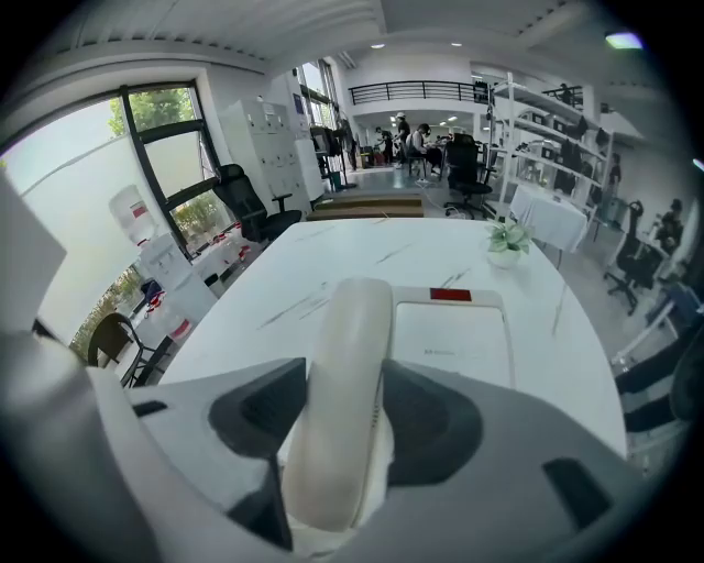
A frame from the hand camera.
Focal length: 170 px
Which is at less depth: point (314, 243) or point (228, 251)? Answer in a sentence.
From the camera's viewpoint, the closer of point (314, 243) and point (228, 251) is point (314, 243).
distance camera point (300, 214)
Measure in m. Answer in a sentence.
The image puts point (300, 214) at a depth of 1.68m.
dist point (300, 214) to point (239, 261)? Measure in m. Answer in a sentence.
The vector from point (300, 214) to point (239, 261) has a length of 0.94m.
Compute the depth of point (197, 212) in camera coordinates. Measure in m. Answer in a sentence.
Looking through the camera, point (197, 212) is about 1.65m away.
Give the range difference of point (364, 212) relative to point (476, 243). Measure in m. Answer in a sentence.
Compared with point (476, 243), point (364, 212) is farther from the lens by 2.01m.
